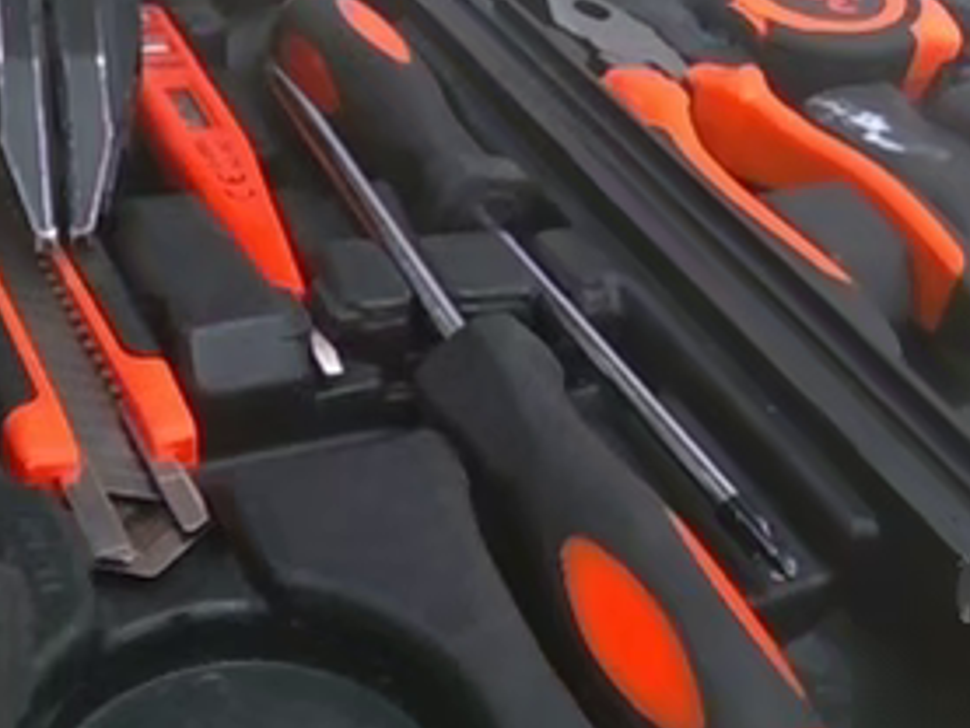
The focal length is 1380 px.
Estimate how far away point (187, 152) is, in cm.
26.3
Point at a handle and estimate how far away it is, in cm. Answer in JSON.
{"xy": [684, 680], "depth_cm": 17.7}
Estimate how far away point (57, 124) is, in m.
0.244
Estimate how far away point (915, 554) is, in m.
0.203
